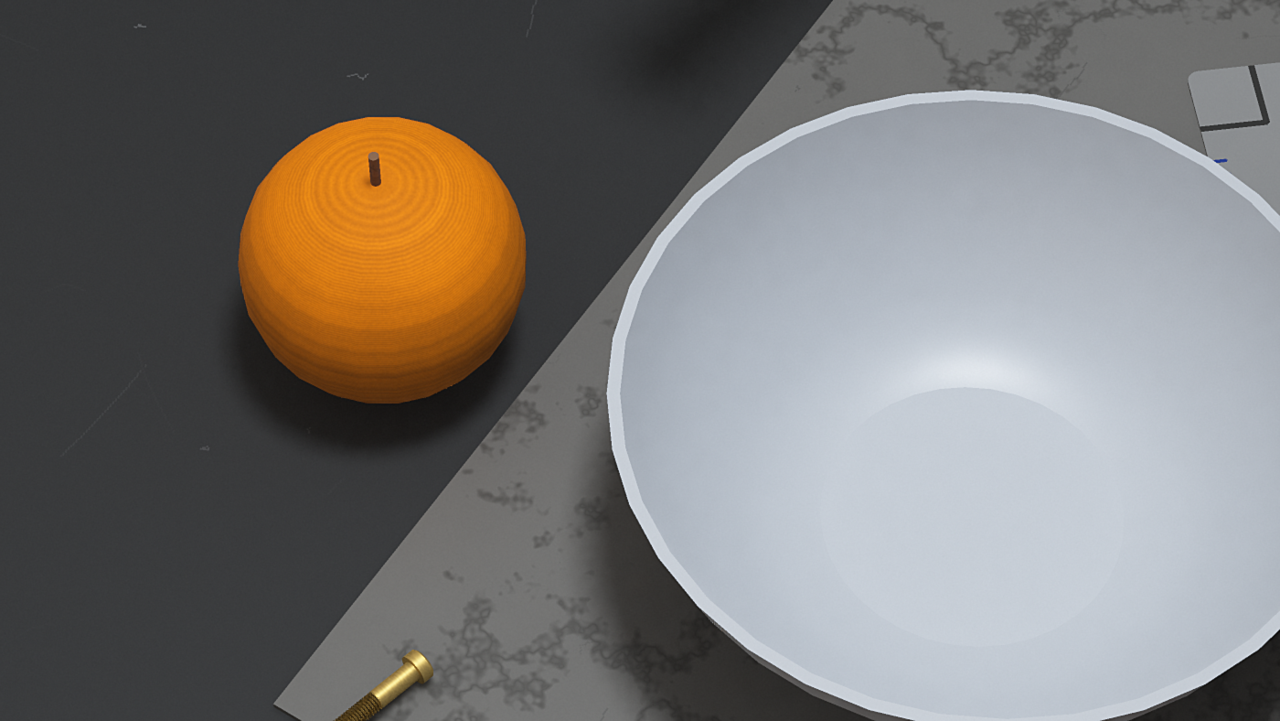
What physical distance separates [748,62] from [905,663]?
184mm

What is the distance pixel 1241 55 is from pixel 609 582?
0.23 meters

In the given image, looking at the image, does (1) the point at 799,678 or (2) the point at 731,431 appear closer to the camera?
(1) the point at 799,678

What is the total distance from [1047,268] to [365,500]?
17.4 cm

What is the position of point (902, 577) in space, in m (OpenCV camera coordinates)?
(0.062, 0.051, 0.934)

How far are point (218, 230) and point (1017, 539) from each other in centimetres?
21.6

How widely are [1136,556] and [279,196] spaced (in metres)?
0.22

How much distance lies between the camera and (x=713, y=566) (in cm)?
91.0

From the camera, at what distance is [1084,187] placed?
0.95 m

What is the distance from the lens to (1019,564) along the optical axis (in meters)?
0.94

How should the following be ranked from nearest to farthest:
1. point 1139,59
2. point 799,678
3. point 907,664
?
point 799,678 → point 907,664 → point 1139,59

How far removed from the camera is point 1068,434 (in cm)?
95.6

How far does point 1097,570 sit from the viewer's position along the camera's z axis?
3.069 ft

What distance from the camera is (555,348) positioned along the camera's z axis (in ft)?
3.20

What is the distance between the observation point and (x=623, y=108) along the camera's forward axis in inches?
40.06

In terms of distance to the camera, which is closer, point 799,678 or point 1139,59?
point 799,678

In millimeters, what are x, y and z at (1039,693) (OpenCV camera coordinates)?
(91, 76, 908)

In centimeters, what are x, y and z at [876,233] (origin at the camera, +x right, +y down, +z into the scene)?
(5.7, -3.1, 96.1)

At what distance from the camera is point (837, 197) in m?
0.95

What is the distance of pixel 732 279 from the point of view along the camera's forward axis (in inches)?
37.19

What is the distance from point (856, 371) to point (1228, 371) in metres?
0.09

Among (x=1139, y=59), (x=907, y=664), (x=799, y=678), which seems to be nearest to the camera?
(x=799, y=678)
